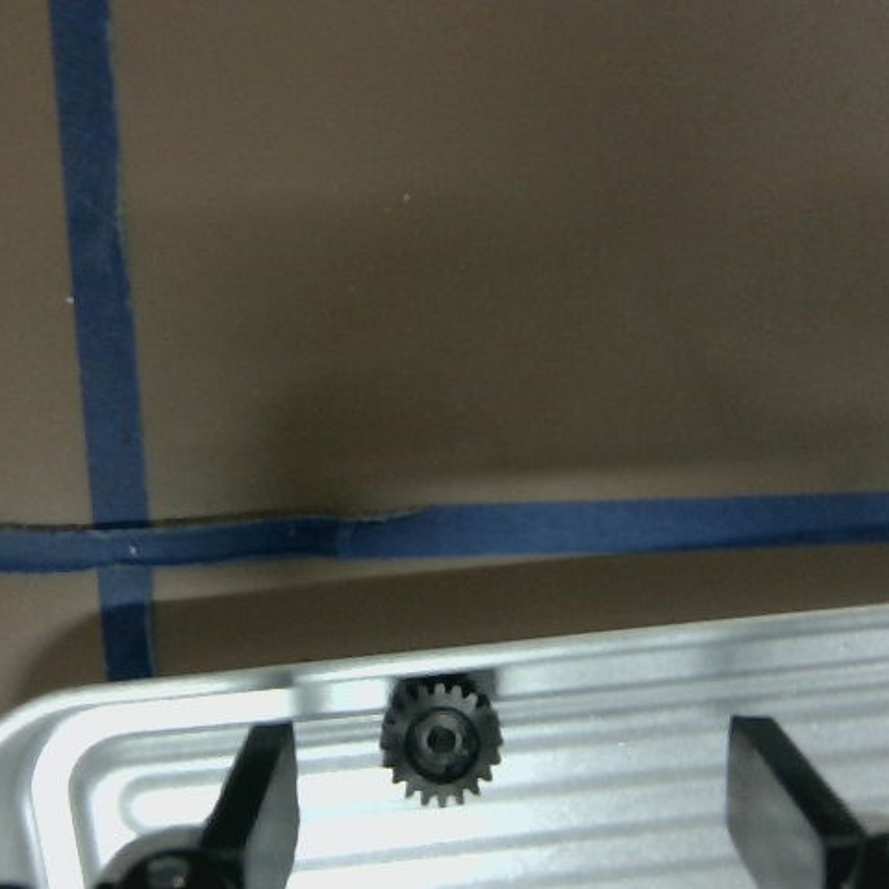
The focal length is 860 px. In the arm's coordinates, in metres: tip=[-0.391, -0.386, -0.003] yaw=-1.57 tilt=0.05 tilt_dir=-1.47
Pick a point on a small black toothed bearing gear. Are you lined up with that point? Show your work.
Small black toothed bearing gear: at (443, 739)
Where the gripper would land: (504, 742)
Gap right in the image ≈ -0.012 m
Gap up in the image ≈ 0.000 m
Image right, in the arm's axes = (cos(yaw), sin(yaw)) = (cos(-1.57), sin(-1.57)) = (0.001, -1.000)
Image up, in the arm's axes = (-sin(yaw), cos(yaw)) = (1.000, 0.001)
Move = gap right × image right + gap up × image up = -0.012 × (0.001, -1.000) + 0.000 × (1.000, 0.001) = (0.000, 0.012) m
New position = tip + move = (-0.391, -0.386) + (0.000, 0.012) = (-0.391, -0.374) m
Distance to move = √(0.000² + 0.012²) = 0.012 m
Lined up (within 0.02 m)? 0.012 < 0.02, so yes
